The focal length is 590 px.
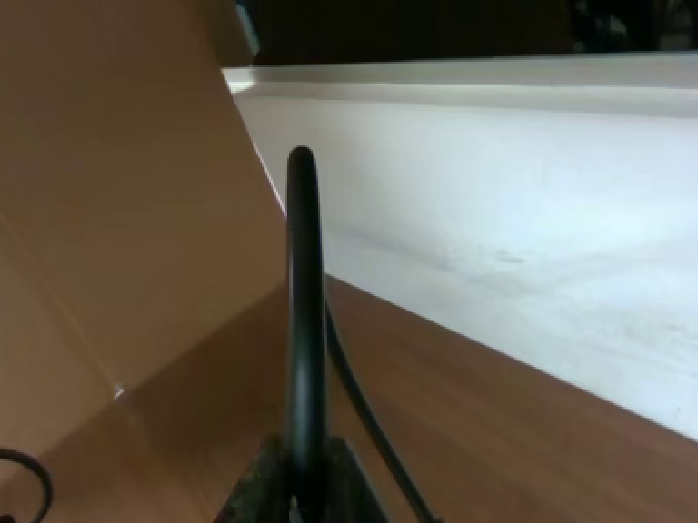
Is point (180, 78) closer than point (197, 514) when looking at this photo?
No

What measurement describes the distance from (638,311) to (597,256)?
0.066m

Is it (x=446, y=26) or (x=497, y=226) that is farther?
(x=446, y=26)

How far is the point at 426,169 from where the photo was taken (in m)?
0.722

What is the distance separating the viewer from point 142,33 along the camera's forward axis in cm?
87.0

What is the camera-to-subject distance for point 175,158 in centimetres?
94.6

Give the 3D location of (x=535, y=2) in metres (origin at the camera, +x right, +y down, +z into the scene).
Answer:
(0.448, -0.625, 1.435)

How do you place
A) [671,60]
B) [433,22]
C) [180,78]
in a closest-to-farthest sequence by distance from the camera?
[671,60] → [180,78] → [433,22]

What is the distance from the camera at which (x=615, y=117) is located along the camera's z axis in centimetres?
49.5

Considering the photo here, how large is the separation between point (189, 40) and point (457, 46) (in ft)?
2.069

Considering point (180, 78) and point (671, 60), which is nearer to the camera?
point (671, 60)

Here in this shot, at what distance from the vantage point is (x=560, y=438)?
67.8 cm

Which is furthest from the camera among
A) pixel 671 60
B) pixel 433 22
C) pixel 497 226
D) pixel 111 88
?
pixel 433 22

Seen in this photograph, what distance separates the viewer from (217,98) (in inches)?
38.26

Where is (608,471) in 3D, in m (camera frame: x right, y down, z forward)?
(0.267, 0.217, 0.629)

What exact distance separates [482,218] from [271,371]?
0.423 metres

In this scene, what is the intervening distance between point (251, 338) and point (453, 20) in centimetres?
80.4

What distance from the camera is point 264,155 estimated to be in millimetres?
1039

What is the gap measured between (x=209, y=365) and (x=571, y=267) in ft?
2.003

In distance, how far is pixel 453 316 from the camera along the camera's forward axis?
861 millimetres

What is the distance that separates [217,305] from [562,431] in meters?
0.621

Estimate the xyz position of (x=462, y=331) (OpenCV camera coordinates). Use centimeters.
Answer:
(16.3, 10.1, 86.7)

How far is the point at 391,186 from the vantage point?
0.797m
